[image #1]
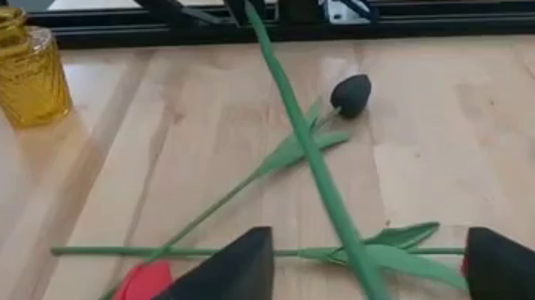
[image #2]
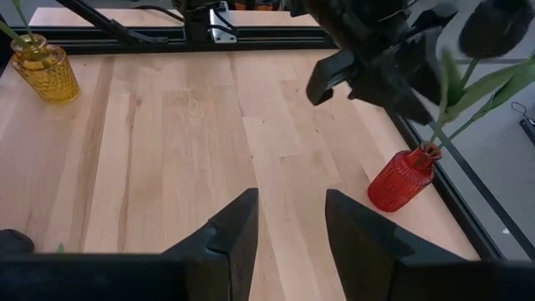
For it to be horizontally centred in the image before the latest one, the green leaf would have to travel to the left.
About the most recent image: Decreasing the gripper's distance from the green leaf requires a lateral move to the right.
